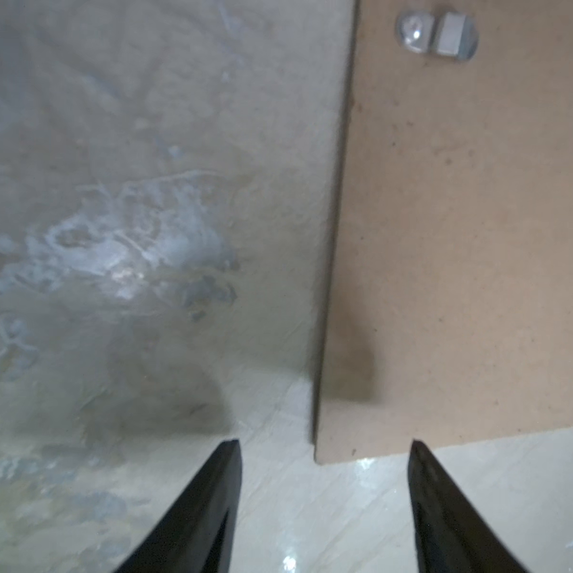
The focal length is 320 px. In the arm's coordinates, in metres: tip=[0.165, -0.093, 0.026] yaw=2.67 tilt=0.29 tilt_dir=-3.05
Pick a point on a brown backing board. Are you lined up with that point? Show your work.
Brown backing board: at (567, 233)
Going straight down, the gripper lands at: (307, 419)
Offset right in the picture ≈ 0.093 m
Offset up in the picture ≈ 0.057 m
Picture right, in the arm's axes = (cos(yaw), sin(yaw)) = (cos(2.67), sin(2.67)) = (-0.891, 0.454)
Picture up, in the arm's axes = (-sin(yaw), cos(yaw)) = (-0.454, -0.891)
Move = offset right × picture right + offset up × picture up = 0.093 × (-0.891, 0.454) + 0.057 × (-0.454, -0.891) = (-0.109, -0.009) m
Target = tip + move = (0.165, -0.093) + (-0.109, -0.009) = (0.056, -0.102) m
Length of the move = √((-0.109)² + (-0.009)²) = 0.109 m
Lined up (within 0.02 m)? 0.109 ≥ 0.02, so no
